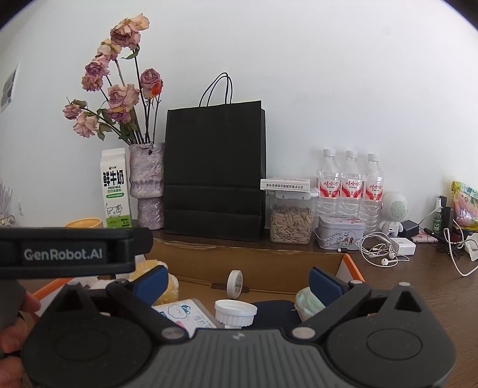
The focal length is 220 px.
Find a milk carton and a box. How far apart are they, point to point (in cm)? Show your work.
Milk carton: at (115, 194), depth ≈ 53.0 cm
Box: at (292, 210), depth ≈ 49.1 cm
Offset across the image ≈ 45.5 cm
Depth offset = 53.0 − 49.1 = 3.9 cm
Total distance = √(offset across the image² + depth offset²) = √(45.5² + 3.9²) = 45.7 cm
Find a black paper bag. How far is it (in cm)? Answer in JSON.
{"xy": [214, 148], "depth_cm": 50.3}
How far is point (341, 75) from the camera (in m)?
0.481
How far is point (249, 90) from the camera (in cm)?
55.0
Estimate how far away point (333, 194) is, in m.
0.521
